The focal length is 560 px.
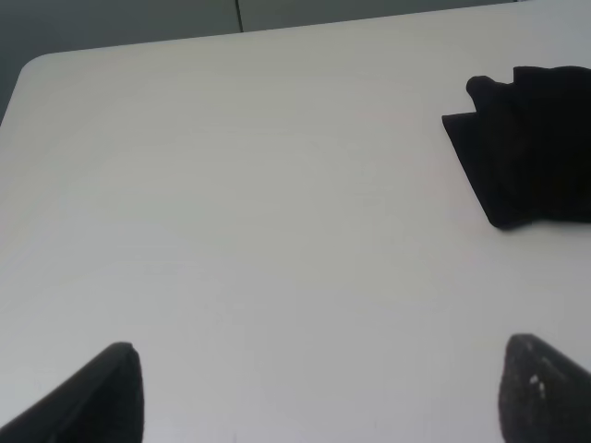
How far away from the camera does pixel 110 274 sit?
45.2 cm

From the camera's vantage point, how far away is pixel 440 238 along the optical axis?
0.458 m

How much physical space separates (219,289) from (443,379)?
177mm

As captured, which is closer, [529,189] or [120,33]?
[529,189]

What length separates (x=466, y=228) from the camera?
46.4 cm

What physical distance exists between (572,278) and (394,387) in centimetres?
16.5

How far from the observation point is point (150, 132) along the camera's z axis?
22.07 inches

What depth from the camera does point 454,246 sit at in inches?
17.80

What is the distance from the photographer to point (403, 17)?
2.190ft

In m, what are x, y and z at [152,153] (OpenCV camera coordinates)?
(-0.136, -0.062, 0.541)

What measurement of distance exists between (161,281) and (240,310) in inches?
2.78

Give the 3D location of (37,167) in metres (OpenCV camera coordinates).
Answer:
(-0.243, -0.048, 0.537)

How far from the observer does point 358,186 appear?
50.0cm

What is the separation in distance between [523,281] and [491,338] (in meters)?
0.057

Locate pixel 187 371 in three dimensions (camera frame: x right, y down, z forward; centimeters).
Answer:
(-7.5, 10.7, 39.6)

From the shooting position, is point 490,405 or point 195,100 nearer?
point 490,405

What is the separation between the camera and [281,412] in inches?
14.70

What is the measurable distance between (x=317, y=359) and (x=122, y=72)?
1.332 feet

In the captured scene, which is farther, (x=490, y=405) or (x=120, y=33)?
(x=120, y=33)

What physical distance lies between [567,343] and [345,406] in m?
0.162

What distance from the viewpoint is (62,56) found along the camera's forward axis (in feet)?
2.151
